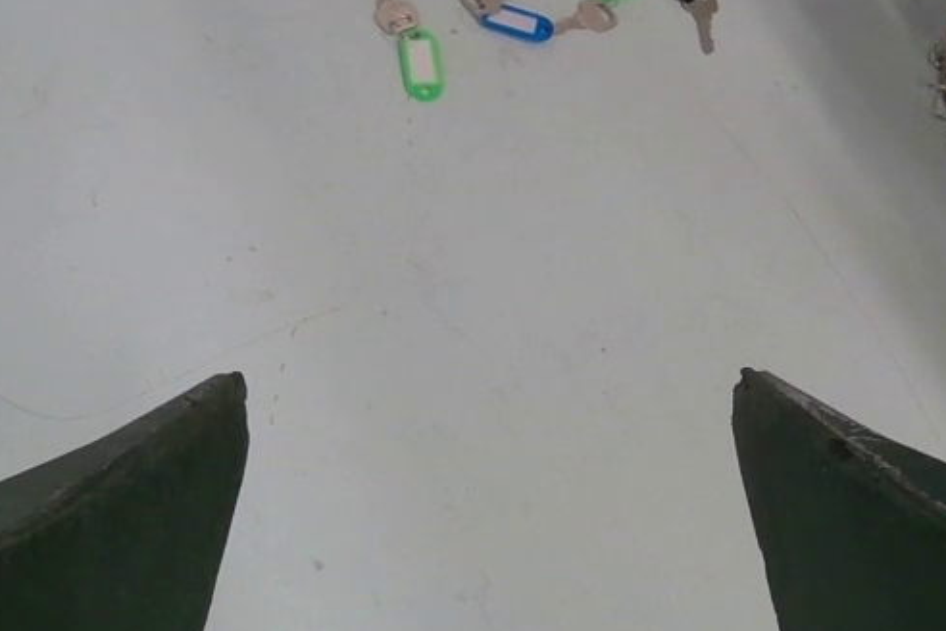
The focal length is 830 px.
Were the small bare key @ 593,18 dragged directly away from the gripper, would it drift right or left in this view?
Options: left | right
right
Suppose the small bare key @ 593,18 gets towed away from the green-tagged key @ 418,45. Which side of the small bare key @ 593,18 is at the front, right or left?
Options: left | right
right
Would nudging the green-tagged key @ 418,45 a little to the right in the camera's view make the gap between the green-tagged key @ 418,45 and the gripper smaller or larger?
Options: larger | smaller
smaller
